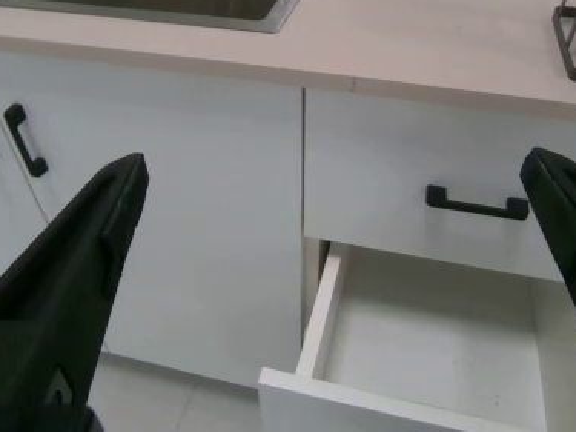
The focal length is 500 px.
Give me the range from the camera to the spot at pixel <168, 323>. A rough figure will do. Answer: 845 mm
Give me the range from the camera to the spot at pixel <100, 388>. A rough figure will do. Answer: 1027 mm
Give me the range from the camera to the spot at pixel <223, 414>. A rough figure will do. Answer: 982 mm
Give me the range from the camera to the spot at pixel <430, 139>. A rough figure will do. Answer: 494 mm
Give me the range from the camera to the spot at pixel <269, 73>. A rough figure will do. Answer: 469 mm
Give me the range from the camera to the spot at pixel <154, 425>. A rough figure will do. Answer: 976 mm
